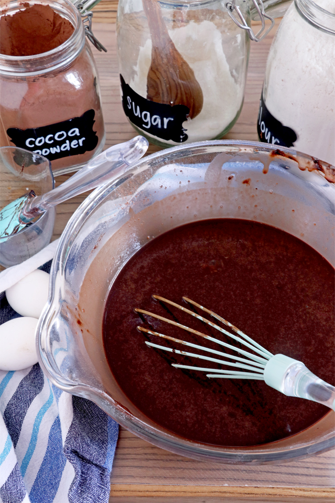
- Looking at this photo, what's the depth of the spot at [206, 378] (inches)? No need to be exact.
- I'd say 24 in.
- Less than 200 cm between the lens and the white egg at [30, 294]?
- Yes.
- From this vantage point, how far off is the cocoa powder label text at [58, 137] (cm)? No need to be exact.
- Roughly 70 cm.
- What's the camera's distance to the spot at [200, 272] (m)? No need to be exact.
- Maybe 0.67 m.
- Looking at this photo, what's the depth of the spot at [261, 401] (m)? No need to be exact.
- It's 0.60 m away.
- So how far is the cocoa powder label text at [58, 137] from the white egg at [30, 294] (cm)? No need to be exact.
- ~15 cm
